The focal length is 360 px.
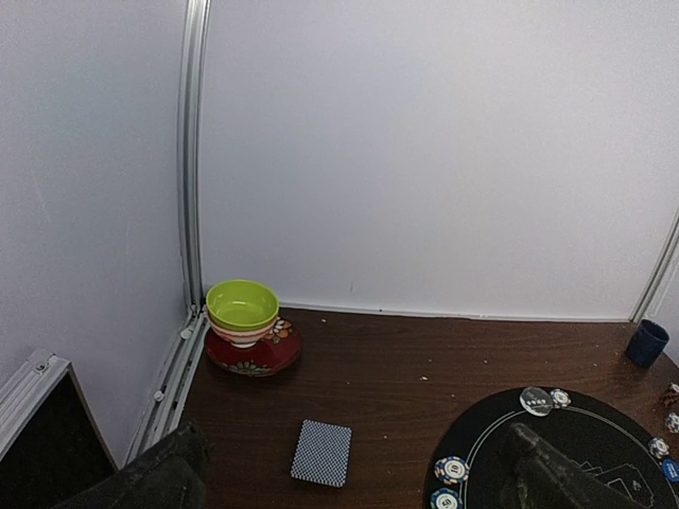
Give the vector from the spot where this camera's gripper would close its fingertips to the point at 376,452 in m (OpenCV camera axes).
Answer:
(0.035, 0.186, 0.322)

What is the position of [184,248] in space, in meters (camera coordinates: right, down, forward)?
(-0.298, -0.031, 0.601)

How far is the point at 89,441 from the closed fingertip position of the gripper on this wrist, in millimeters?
243

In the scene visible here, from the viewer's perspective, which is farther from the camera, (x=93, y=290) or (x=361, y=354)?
(x=361, y=354)

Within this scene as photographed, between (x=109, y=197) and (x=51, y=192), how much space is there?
10.6 cm

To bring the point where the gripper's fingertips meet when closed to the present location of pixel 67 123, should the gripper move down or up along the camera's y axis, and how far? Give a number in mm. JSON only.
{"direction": "up", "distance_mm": 178}

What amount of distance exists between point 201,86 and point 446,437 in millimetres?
655

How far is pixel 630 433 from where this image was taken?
44.5 cm

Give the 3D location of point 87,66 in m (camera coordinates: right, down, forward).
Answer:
(-0.244, -0.187, 0.236)

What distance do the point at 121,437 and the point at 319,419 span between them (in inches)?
10.63

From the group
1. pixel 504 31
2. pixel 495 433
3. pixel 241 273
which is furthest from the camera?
pixel 241 273

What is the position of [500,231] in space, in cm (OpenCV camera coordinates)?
(29.9, -6.7, 65.9)

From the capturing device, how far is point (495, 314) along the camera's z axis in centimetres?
75.0

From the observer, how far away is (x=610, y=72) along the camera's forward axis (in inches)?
20.18

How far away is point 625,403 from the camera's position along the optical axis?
0.513 meters

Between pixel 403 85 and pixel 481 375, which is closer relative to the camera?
pixel 403 85

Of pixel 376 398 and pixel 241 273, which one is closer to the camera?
pixel 376 398

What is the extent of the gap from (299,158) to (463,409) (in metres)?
0.480

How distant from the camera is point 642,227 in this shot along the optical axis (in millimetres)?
683

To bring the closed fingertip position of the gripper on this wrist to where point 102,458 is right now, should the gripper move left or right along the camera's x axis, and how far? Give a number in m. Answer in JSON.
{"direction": "left", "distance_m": 0.208}

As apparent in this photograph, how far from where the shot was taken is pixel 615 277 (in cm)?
74.1

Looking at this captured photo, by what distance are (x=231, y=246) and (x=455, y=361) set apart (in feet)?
1.495

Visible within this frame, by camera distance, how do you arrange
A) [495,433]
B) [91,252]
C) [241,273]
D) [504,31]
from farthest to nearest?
[241,273], [504,31], [495,433], [91,252]

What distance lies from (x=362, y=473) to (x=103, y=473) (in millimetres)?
290

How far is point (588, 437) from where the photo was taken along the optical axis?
44.3cm

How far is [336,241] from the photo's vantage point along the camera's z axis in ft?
2.125

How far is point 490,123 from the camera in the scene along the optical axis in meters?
0.563
